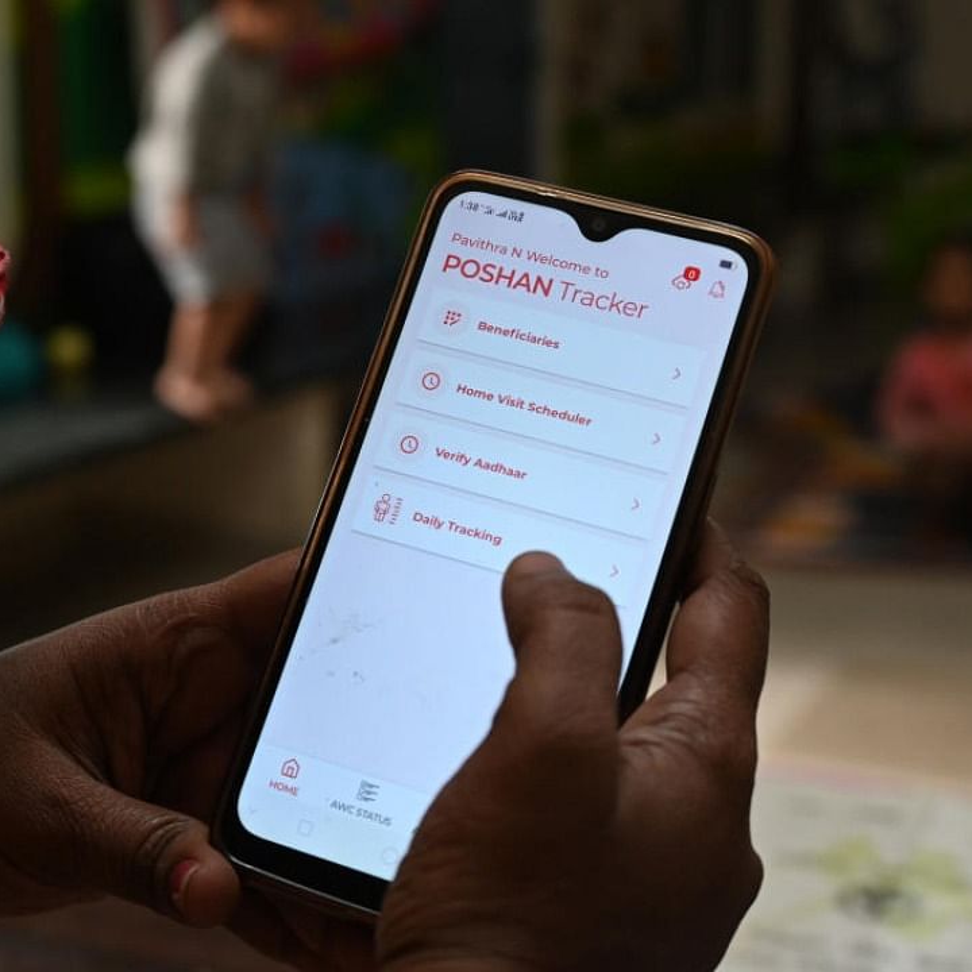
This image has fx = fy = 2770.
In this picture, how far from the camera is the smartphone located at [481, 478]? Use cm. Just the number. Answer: 62.8
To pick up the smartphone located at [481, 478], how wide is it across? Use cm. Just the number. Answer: 8.4
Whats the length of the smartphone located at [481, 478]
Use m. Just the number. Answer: 0.176
